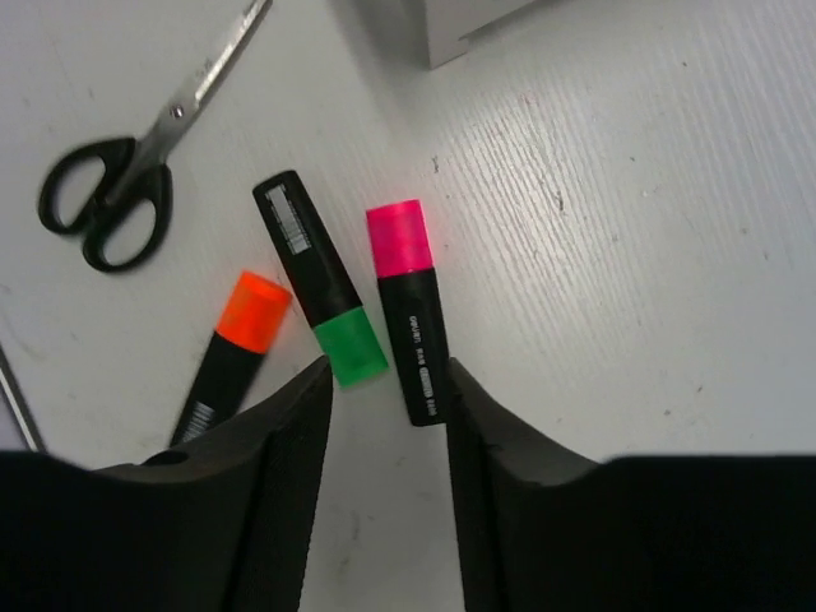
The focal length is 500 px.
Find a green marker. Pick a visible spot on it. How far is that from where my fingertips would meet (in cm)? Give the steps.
Where the fingertips would meet: at (387, 369), depth ≈ 14.9 cm
Green marker: at (324, 290), depth ≈ 23.4 cm
Forward = object depth - fingertip depth = 23.4 - 14.9 = 8.5 cm
Right of the fingertips ≈ -3.3 cm
Down from the fingertips ≈ -2.7 cm
Total distance = √(forward² + right² + down²) = √(8.5² + (-3.3)² + (-2.7)²) = 9.5 cm
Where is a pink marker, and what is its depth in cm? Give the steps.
Location: (403, 262)
Opposite edges: (393, 204), (433, 424)
Size in pixels = √((433 - 393)² + (424 - 204)²) = 224 px
True size ≈ 10.4 cm
Depth = focal length × true size / size in pixels = 500 × 10.4 / 224 = 23.2 cm
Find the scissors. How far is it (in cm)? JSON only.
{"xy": [137, 177], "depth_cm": 24.6}
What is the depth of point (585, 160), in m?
0.23
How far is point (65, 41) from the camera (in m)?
0.25
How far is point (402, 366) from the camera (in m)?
0.24
